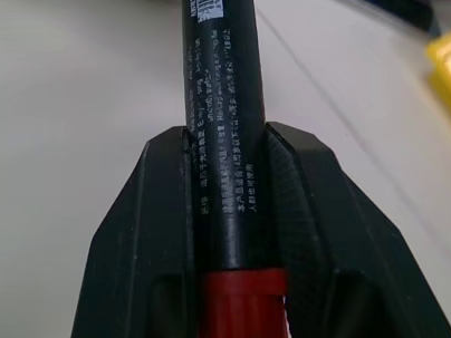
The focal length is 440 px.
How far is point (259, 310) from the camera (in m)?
0.073
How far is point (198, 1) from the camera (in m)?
0.103
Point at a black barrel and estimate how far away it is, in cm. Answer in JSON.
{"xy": [234, 230], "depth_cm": 7.8}
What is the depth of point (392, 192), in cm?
28.2
